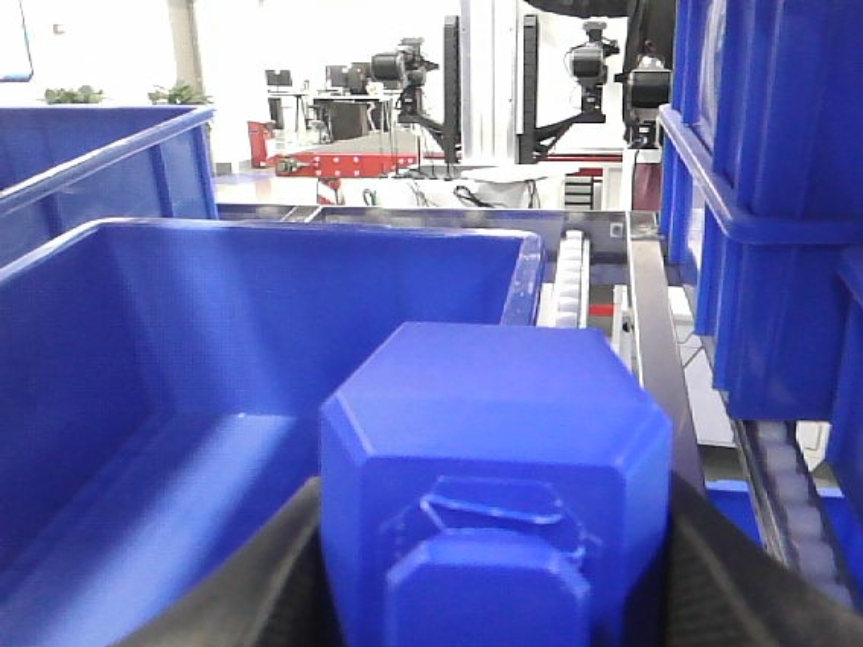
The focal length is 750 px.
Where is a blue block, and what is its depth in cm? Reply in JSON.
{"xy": [495, 457], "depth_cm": 8.7}
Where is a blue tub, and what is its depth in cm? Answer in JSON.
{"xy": [174, 353], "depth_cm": 62.2}
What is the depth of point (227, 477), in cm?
56.7
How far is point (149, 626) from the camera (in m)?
0.081
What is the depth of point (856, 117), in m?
0.507
